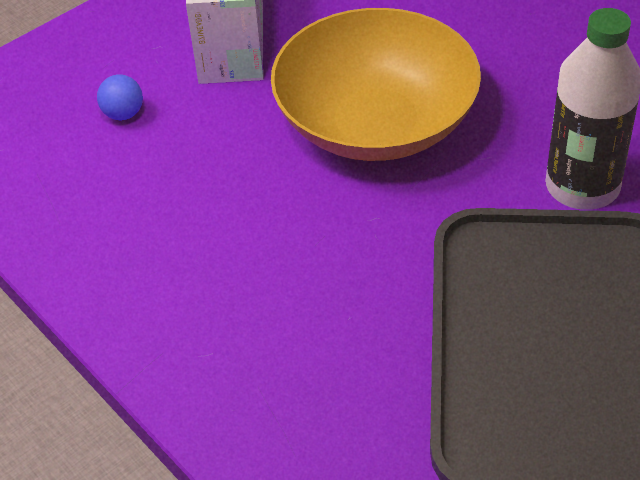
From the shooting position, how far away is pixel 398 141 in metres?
1.056

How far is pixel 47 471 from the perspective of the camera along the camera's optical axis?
6.139 ft

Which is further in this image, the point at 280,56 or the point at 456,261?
the point at 280,56

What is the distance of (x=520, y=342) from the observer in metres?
0.913

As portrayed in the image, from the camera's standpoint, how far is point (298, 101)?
1.072m

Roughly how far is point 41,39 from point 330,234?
1.231 ft

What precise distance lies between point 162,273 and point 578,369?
0.329 meters

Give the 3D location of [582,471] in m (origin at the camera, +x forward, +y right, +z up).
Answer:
(0.840, 0.178, -0.157)

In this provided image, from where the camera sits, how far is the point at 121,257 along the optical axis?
99.0 cm

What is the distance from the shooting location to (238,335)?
3.062 ft

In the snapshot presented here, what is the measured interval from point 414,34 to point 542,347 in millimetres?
332

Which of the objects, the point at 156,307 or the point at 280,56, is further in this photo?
the point at 280,56

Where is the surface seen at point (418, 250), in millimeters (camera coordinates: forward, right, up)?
(980, 78, -8)

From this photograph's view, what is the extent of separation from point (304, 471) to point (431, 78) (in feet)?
1.310

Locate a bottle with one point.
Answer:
(594, 115)

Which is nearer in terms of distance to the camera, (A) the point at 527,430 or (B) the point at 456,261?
(A) the point at 527,430

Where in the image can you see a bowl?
[375,82]

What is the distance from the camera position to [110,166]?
3.472ft

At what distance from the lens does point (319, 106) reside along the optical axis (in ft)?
3.559
